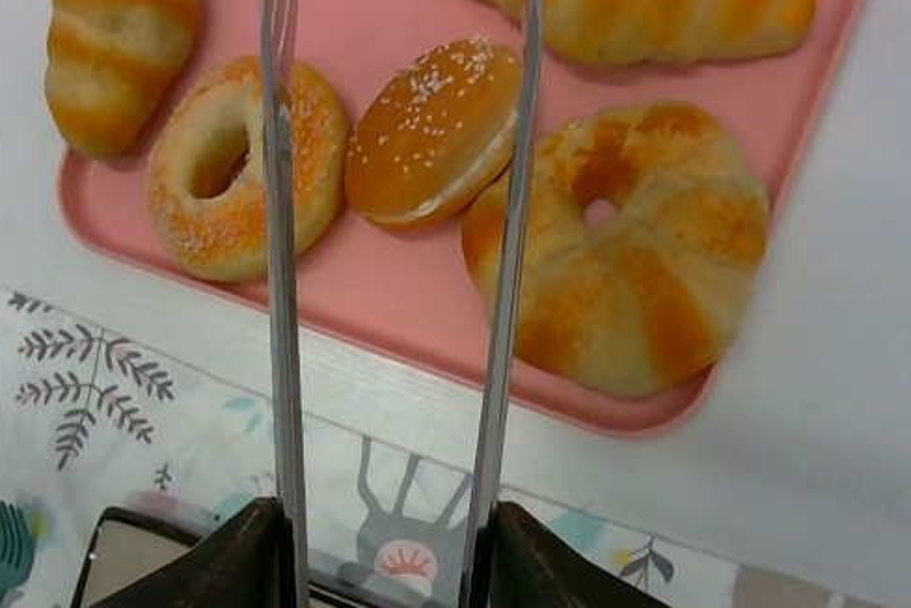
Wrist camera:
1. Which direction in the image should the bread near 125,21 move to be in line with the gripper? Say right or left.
right
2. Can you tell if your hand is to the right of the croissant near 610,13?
no
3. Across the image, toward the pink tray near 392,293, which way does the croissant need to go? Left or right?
left
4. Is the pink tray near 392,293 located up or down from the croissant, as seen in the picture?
down
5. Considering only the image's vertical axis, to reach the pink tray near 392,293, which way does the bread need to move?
down
